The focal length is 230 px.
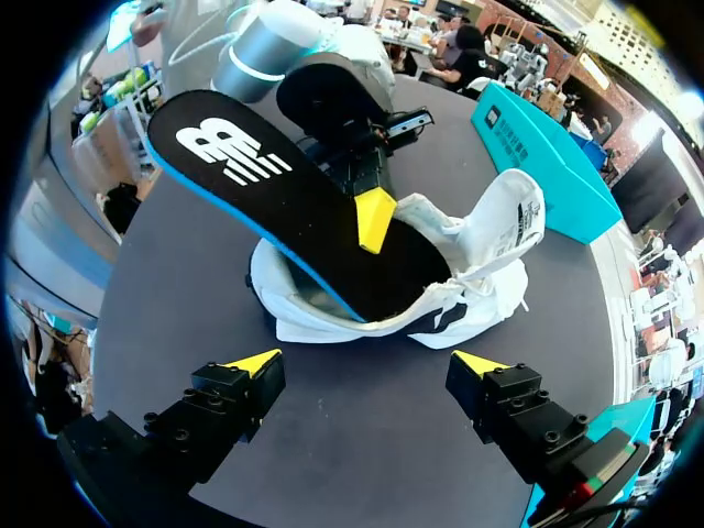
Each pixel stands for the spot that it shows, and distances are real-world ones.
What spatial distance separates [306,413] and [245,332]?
0.319 feet

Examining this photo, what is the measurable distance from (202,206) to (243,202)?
0.253 meters

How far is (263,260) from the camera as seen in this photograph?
0.127 m

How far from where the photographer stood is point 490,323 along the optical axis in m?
0.207

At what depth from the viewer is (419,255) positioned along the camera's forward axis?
174mm

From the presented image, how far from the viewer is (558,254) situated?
33.9cm

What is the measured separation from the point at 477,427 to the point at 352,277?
99 millimetres

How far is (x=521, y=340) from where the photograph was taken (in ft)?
0.823

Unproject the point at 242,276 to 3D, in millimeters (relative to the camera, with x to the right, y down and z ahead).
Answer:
(-134, 6, 223)

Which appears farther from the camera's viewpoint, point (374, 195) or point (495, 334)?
point (495, 334)

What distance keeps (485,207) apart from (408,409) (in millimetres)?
198

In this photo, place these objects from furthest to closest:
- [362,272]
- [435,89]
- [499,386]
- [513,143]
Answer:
[435,89] → [513,143] → [362,272] → [499,386]

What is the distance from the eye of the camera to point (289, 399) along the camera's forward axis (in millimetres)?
183

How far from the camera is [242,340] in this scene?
197 millimetres

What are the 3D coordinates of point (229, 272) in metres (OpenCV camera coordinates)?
(-0.151, 0.002, 0.222)

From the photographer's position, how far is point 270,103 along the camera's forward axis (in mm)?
375

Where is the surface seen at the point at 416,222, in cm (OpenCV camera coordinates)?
(3.7, -3.6, 16.8)

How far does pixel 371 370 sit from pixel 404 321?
8.5 cm

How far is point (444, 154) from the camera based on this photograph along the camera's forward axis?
0.382m

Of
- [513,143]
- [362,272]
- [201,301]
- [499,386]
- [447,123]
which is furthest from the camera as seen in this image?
[447,123]

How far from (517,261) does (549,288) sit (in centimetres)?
15.4

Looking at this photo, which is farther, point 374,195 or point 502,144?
point 502,144

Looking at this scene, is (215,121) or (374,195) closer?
(215,121)
